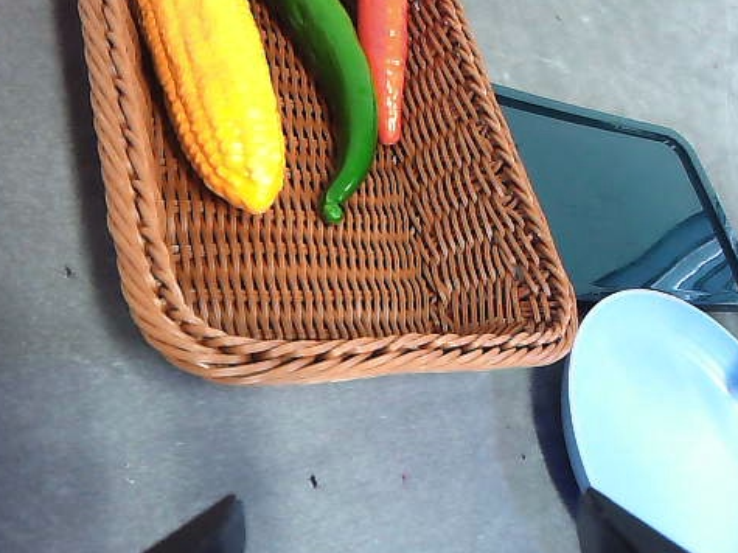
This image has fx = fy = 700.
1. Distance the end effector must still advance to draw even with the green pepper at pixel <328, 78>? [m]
about 0.282 meters
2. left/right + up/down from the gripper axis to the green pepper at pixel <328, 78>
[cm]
4.5 centimeters to the left; 7.1 centimeters up
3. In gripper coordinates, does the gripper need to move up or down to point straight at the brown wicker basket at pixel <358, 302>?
down
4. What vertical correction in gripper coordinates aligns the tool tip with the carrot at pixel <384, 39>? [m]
0.090 meters up
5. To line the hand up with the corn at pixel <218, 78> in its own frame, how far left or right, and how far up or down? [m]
0.079 meters to the left; 0.071 meters up
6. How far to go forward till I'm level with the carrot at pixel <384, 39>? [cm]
about 29.5 centimeters
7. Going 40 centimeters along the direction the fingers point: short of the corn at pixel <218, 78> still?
no
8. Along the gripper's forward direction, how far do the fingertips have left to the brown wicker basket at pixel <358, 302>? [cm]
about 20.8 centimeters
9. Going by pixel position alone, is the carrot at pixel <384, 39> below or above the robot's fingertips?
above
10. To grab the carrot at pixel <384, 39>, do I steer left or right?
left
